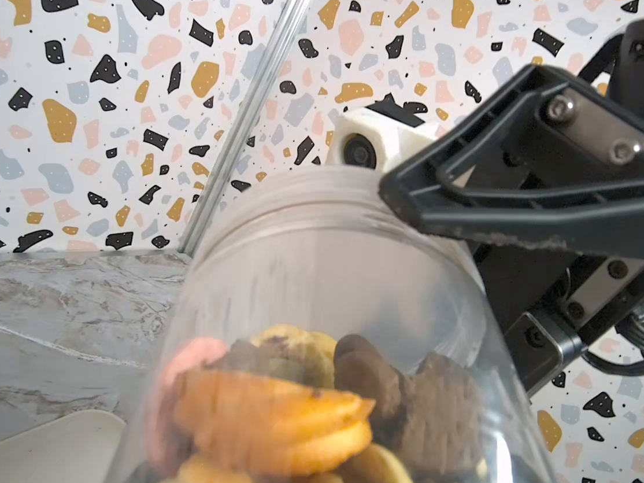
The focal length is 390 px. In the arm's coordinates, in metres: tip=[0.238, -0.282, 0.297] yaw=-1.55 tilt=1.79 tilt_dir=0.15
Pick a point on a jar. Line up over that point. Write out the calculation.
Jar: pixel (321, 460)
Where the gripper would land: (336, 476)
Gap right in the image: about -0.018 m
Gap up in the image: about -0.034 m (measured in the arm's xy plane; from this camera angle, the point appears above the landing spot)
Image right, in the arm's axes = (cos(yaw), sin(yaw)) = (cos(-1.55), sin(-1.55)) = (0.021, -1.000)
Image up, in the arm's axes = (-sin(yaw), cos(yaw)) = (1.000, 0.021)
Move = gap right * image right + gap up * image up = -0.018 * (0.021, -1.000) + (-0.034) * (1.000, 0.021) = (-0.034, 0.017) m
New position = tip + move = (0.238, -0.282) + (-0.034, 0.017) = (0.204, -0.265) m
Length of the move = sqrt((-0.034)^2 + 0.017^2) = 0.038 m
Lined up to begin with (within 0.02 m)? 0.038 >= 0.02, so no
